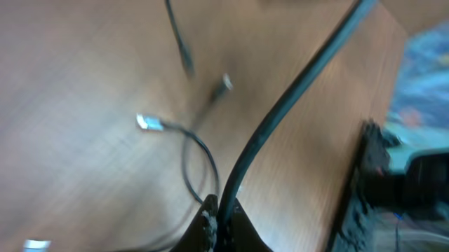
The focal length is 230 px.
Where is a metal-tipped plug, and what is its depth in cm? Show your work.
Position in the image: (149, 122)
Endpoints: (136, 120), (162, 126)
Apparent size = sqrt((162 - 136)**2 + (126 - 120)**2) = 27 px
Physical size ~ 3.3 cm
Distance from the camera = focal length * physical size / apparent size = 230 * 3.3 / 27 = 28.1 cm
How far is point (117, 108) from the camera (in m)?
0.284
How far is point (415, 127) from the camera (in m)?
0.941
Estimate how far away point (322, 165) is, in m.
0.409
